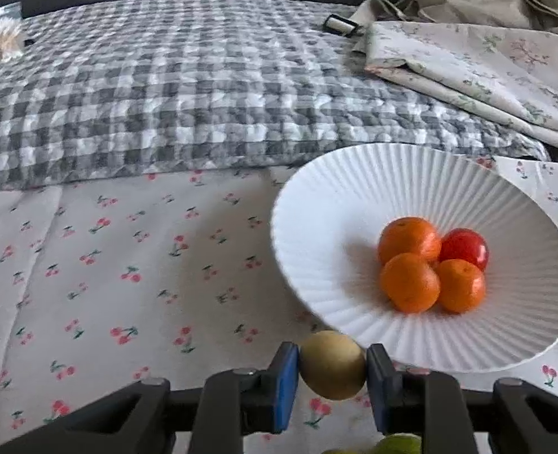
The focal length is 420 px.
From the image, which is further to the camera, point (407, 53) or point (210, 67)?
point (407, 53)

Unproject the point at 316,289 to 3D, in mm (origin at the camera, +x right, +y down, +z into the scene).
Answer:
(21, 35, 232)

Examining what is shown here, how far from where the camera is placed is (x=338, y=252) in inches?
10.91

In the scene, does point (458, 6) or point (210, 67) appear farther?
point (458, 6)

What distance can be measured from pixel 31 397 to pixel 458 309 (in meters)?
0.270

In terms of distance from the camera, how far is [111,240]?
304mm

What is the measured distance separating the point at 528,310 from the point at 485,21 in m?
0.506

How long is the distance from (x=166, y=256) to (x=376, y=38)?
0.357 metres

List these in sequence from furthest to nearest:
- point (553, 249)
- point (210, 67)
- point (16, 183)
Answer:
point (210, 67) > point (16, 183) > point (553, 249)

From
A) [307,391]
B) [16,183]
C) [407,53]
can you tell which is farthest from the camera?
[407,53]

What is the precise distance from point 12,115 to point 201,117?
197 mm

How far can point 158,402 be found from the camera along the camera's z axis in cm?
9.1

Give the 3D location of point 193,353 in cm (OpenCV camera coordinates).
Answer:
(-5.2, 7.3, 23.6)

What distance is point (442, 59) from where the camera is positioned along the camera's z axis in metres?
0.452

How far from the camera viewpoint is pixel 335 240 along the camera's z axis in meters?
0.284

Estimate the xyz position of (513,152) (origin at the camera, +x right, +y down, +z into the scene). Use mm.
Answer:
(230, -78, 367)

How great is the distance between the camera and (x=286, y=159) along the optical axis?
36.1cm

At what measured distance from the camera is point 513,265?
26.8 centimetres

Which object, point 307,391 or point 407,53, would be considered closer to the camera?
point 307,391

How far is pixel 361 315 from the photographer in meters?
0.227

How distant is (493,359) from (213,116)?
0.959ft

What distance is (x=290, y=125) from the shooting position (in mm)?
366

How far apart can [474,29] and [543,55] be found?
0.345 feet
